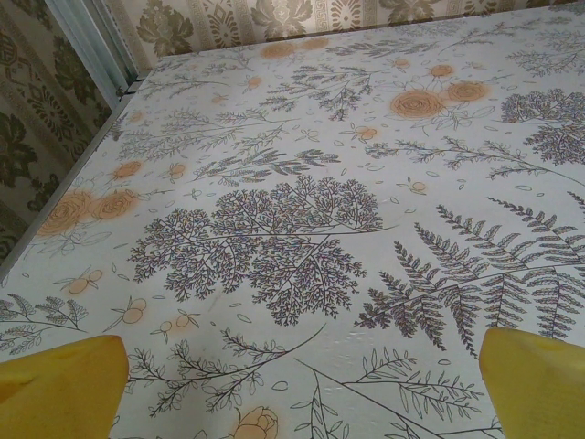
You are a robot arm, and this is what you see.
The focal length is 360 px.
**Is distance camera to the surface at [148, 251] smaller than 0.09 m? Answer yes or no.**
no

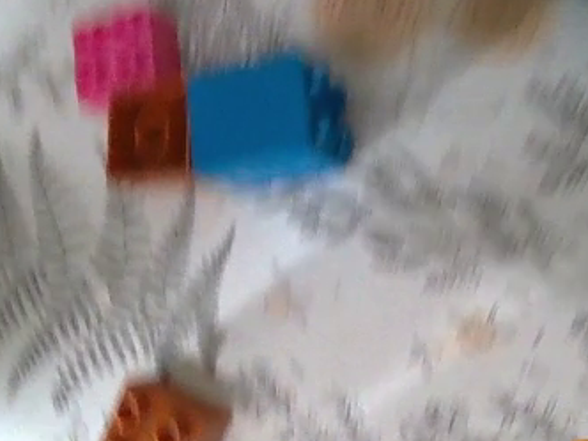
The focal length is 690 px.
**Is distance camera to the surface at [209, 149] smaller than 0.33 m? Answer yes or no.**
yes

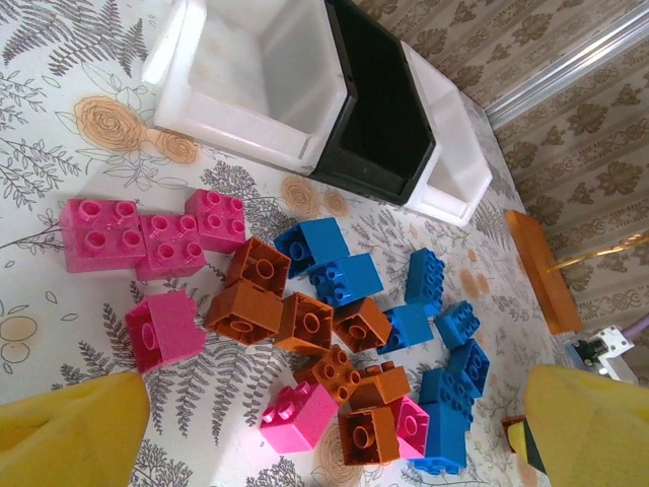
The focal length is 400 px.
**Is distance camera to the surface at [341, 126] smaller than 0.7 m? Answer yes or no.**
yes

